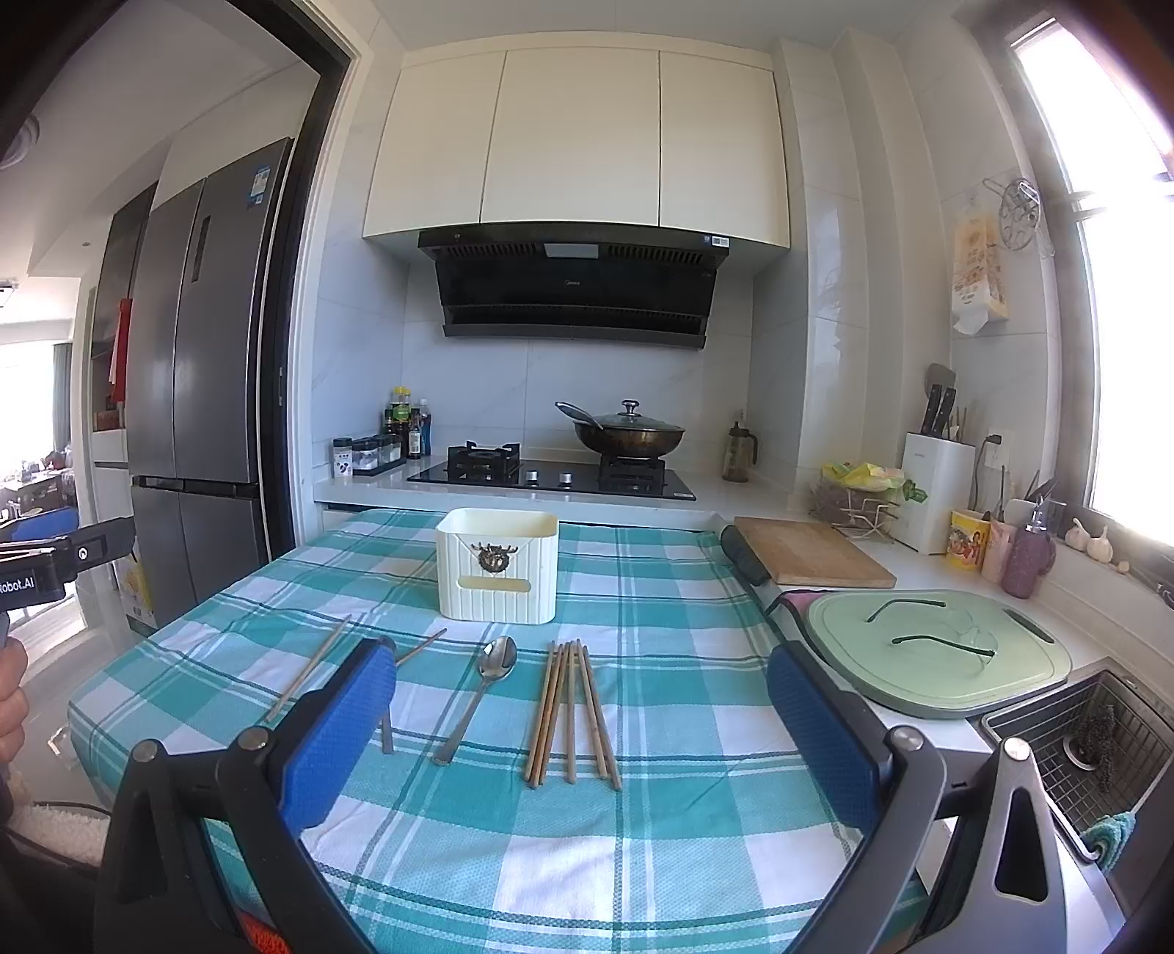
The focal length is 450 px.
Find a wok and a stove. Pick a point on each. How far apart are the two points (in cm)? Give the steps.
Wok: at (613, 435), depth ≈ 115.9 cm
Stove: at (475, 465), depth ≈ 126.2 cm
Difference across the image ≈ 39.2 cm
Depth difference = 126.2 - 115.9 = 10.3 cm
Total distance = √(difference across the image² + depth difference²) = √(39.2² + 10.3²) = 40.5 cm
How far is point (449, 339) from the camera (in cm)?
150.3
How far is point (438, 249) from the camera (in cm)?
112.0
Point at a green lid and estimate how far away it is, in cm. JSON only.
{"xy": [947, 634], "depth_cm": 39.9}
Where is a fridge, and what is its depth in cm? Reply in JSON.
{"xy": [213, 452], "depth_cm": 99.5}
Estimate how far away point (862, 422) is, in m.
1.007
